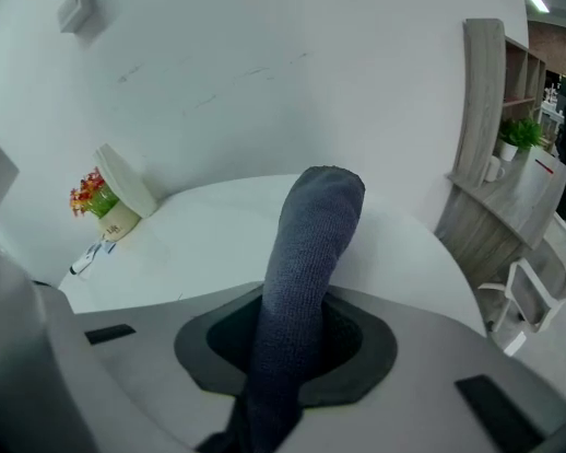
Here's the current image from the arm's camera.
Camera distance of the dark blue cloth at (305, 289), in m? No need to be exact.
Somewhere near 0.08 m.
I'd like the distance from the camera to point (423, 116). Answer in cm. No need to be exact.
I'd say 33 cm.
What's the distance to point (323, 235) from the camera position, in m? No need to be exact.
Point (323, 235) sits about 0.09 m away.
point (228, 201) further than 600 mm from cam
nope
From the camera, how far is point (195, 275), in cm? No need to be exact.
Looks like 20 cm.
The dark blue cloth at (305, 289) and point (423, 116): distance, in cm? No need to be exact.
Somewhere around 59 cm.
